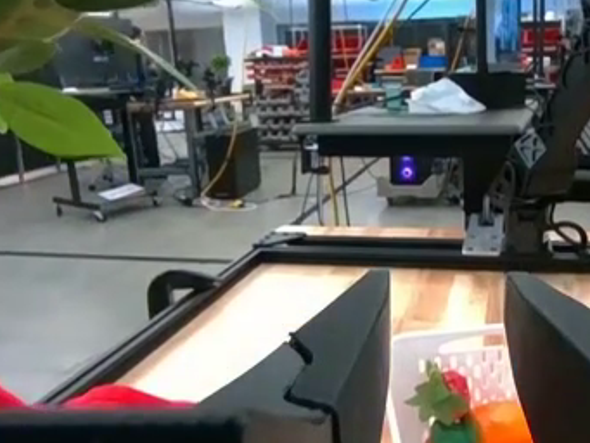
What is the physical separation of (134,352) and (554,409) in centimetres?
60.9

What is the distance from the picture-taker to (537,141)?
2.076 ft

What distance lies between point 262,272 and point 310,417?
825mm

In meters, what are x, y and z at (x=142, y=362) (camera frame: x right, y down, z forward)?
(-0.158, 0.150, 0.642)

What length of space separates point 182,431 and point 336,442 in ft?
0.089

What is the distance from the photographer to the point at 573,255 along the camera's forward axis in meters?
0.740

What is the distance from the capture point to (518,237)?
2.432 ft

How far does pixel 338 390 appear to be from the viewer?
0.063 meters

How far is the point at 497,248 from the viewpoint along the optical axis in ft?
2.556

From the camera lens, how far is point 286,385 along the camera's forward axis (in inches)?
2.56

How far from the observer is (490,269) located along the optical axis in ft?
2.514

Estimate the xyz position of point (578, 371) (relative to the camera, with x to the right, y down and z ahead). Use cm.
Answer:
(3.6, 1.9, 6.7)

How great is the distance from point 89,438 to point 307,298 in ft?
2.376

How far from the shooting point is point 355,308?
86mm

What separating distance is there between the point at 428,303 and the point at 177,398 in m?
0.311

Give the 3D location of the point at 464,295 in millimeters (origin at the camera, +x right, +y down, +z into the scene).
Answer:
(218, 95, 700)

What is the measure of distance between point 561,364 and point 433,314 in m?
0.606

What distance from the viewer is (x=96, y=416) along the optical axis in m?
0.039
